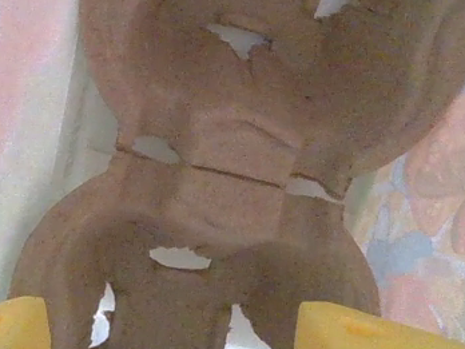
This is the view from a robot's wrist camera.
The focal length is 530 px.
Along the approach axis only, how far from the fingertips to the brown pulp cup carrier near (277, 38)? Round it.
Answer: 10 centimetres along the approach axis.
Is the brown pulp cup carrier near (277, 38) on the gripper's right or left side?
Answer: Looks like right.
